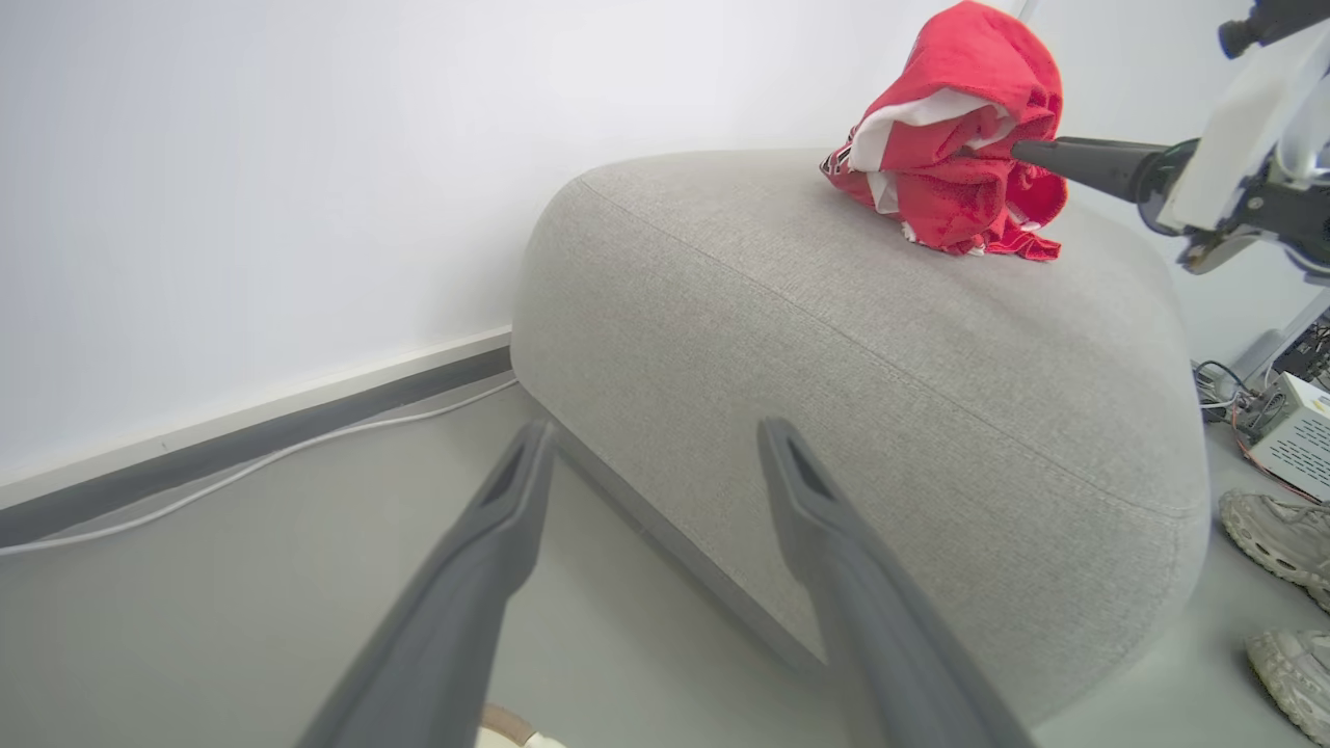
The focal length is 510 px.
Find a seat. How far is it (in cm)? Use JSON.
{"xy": [832, 342], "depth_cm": 32.8}
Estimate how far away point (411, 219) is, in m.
0.521
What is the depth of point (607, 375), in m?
0.447
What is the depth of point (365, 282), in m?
0.526
